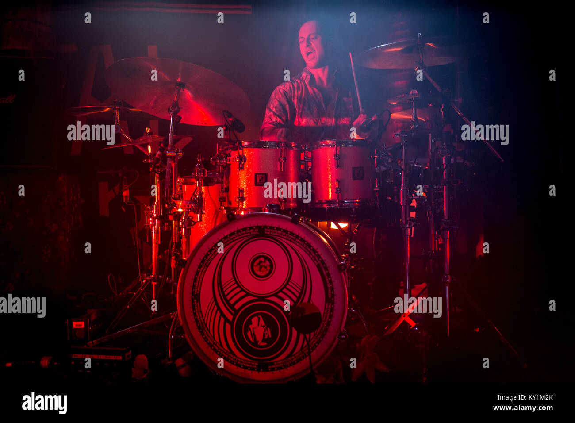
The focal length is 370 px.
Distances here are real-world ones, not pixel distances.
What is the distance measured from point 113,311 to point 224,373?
5.90 feet

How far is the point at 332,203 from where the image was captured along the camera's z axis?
3068mm

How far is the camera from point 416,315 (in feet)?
8.94

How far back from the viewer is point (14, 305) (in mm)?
3658

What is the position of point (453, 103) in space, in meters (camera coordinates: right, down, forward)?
(1.28, -0.83, 2.86)

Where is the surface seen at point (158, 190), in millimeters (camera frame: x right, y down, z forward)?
(-1063, -177, 3049)

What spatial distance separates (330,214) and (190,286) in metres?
1.30

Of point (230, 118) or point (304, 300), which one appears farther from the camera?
point (230, 118)

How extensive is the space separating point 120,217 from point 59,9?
257 centimetres

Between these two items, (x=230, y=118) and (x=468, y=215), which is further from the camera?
(x=468, y=215)

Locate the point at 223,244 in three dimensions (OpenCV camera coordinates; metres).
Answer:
(-0.39, 0.20, 2.26)

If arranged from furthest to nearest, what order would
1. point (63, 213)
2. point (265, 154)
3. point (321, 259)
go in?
point (63, 213) > point (265, 154) > point (321, 259)

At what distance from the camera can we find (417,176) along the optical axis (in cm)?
305

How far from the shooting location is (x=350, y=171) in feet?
10.0

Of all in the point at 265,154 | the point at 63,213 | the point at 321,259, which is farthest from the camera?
the point at 63,213

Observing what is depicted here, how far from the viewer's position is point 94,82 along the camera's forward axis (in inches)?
181

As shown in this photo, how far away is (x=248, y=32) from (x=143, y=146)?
1905 millimetres

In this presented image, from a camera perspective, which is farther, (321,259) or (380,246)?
(380,246)

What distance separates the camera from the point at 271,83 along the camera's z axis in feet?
15.1

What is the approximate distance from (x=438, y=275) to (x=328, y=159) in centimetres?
129

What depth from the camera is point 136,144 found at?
3.32 meters

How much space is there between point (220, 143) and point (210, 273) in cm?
268
